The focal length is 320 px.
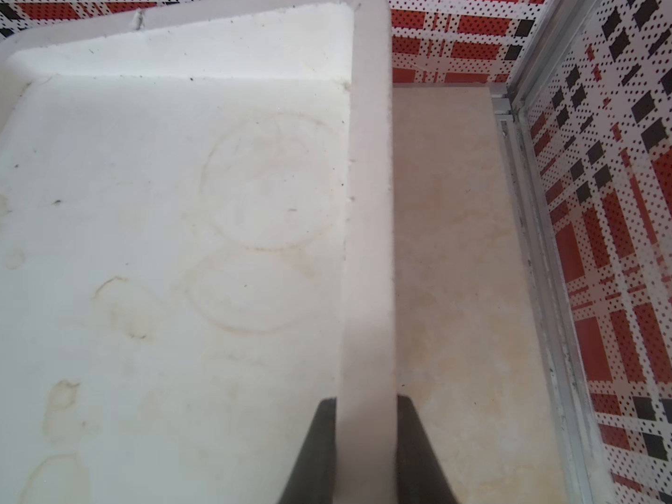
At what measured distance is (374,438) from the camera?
0.078 metres

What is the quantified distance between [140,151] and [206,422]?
0.115 metres

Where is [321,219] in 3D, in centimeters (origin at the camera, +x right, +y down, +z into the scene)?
(-0.5, -1.2, 12.8)

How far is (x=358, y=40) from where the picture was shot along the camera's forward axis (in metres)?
0.124

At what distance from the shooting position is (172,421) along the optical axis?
0.111m

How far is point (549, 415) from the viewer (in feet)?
1.083

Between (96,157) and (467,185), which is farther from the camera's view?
(467,185)

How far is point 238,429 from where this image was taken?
108 millimetres

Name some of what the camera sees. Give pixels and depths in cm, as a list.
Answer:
- white cabinet [367,213]: 10.0 cm

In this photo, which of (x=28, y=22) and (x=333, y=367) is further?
(x=28, y=22)

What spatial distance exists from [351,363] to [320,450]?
0.021 metres

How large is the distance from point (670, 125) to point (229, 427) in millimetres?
410

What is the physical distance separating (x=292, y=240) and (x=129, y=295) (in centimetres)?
6.5

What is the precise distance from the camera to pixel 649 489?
0.301 metres

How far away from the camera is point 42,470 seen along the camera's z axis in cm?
11.0

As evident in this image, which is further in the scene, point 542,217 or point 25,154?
point 542,217

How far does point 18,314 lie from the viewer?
0.428 feet

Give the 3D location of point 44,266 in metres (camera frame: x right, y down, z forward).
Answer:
(-0.118, 0.005, 0.137)
